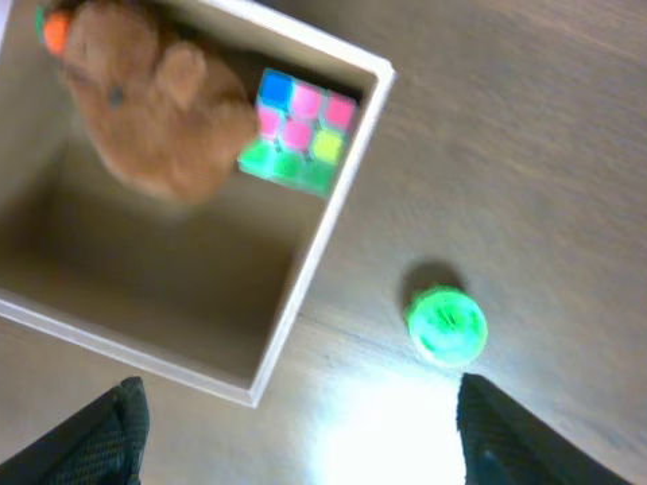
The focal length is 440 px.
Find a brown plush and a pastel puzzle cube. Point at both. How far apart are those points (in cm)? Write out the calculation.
Brown plush: at (167, 112), depth ≈ 23.0 cm
Pastel puzzle cube: at (309, 113), depth ≈ 25.0 cm
Difference in the image plane ≈ 7.5 cm
Depth difference = 25.0 - 23.0 = 2.0 cm
Straight-line distance = sqrt(difference in the image plane^2 + depth difference^2) = sqrt(7.5^2 + 2.0^2) = 7.8 cm
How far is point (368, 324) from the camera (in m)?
0.34
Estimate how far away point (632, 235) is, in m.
0.32
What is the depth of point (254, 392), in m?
0.23
